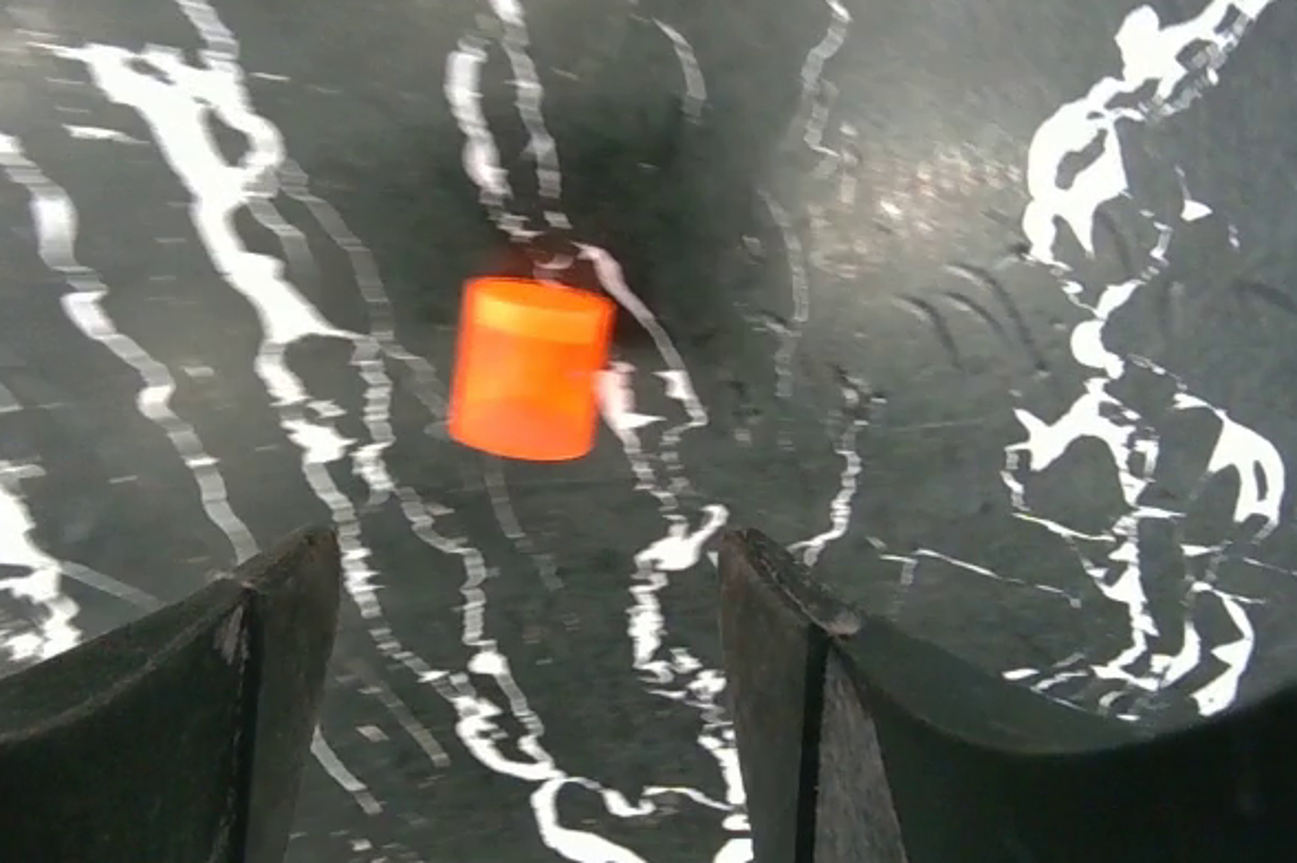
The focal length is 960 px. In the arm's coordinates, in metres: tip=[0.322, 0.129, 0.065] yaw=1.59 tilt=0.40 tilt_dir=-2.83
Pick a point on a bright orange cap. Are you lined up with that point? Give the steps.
Bright orange cap: pixel (536, 326)
Spot straight below the gripper: (555, 432)
Error right in the image ~ -0.003 m
Error up in the image ~ 0.021 m
Image right, in the arm's axes = (cos(yaw), sin(yaw)) = (cos(1.59), sin(1.59)) = (-0.019, 1.000)
Image up, in the arm's axes = (-sin(yaw), cos(yaw)) = (-1.000, -0.019)
Move = error right * image right + error up * image up = -0.003 * (-0.019, 1.000) + 0.021 * (-1.000, -0.019) = (-0.021, -0.003) m
Target = tip + move = (0.322, 0.129) + (-0.021, -0.003) = (0.301, 0.126) m
Distance to move = sqrt((-0.021)**2 + (-0.003)**2) = 0.021 m
Lined up (within 0.02 m)? 0.021 >= 0.02, so no
